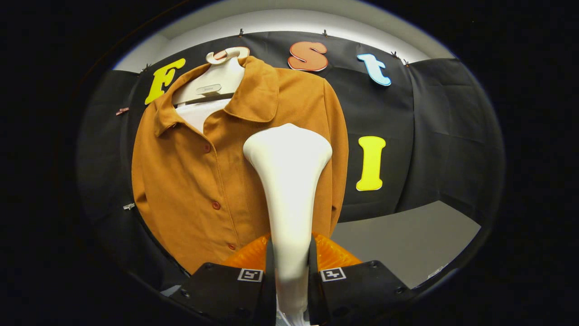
Measured point to point, pixel 225,214 and the shirt at 199,180 are 0.073 metres apart.
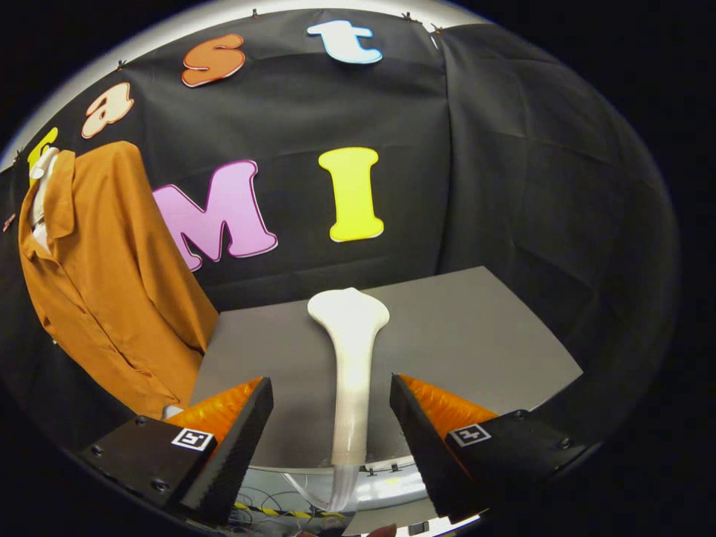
Measured point to point, the white garment steamer at 350,358 and the grey table at 490,335 are 0.217 metres apart.
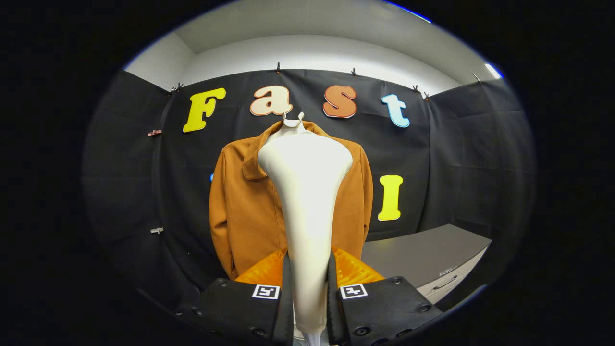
Measured point to point, the gray cabinet at 422,259 and the brown jacket at 240,206 are 0.550 metres apart.
